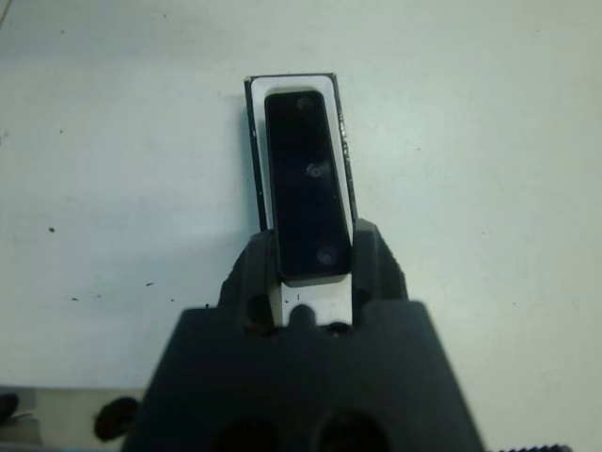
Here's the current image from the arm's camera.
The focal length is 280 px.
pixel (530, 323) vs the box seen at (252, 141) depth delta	0.03 metres
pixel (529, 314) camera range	0.17 metres
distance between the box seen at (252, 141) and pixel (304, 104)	0.03 metres
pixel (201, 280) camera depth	0.15 metres
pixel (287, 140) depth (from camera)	0.13 metres
